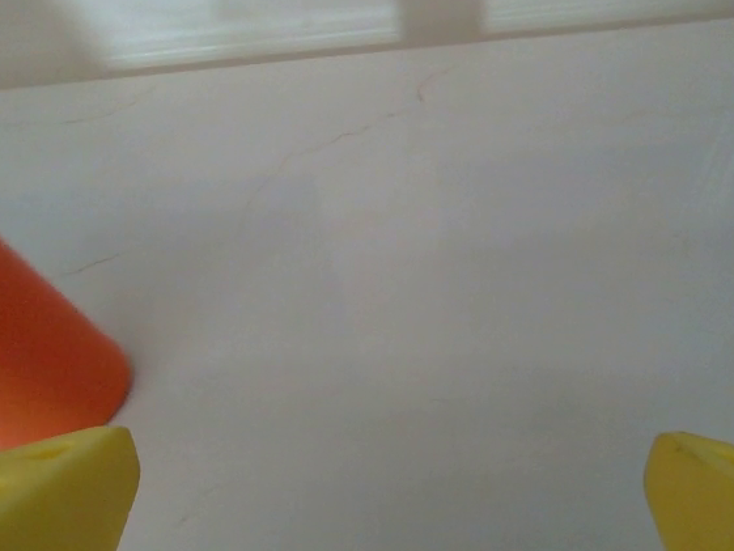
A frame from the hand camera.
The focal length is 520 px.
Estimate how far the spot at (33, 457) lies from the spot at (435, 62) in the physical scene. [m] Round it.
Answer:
0.37 meters
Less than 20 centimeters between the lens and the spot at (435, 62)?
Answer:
no
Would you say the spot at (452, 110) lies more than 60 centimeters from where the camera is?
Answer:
no
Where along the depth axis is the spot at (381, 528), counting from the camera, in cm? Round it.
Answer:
17 centimeters
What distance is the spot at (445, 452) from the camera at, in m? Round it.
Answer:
0.18 meters
